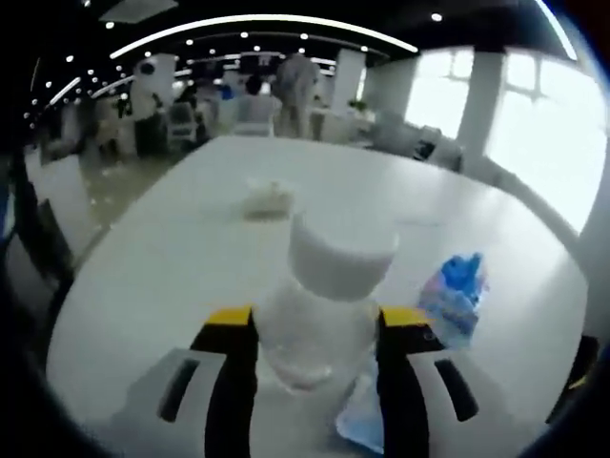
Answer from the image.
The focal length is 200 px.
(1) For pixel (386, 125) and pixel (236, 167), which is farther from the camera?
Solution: pixel (386, 125)
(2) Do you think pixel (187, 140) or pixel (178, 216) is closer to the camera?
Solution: pixel (178, 216)
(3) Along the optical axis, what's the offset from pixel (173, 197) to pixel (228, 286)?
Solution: -5.2 inches
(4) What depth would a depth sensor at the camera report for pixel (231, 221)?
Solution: 12.8 inches
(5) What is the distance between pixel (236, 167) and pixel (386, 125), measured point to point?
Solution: 88.0 inches
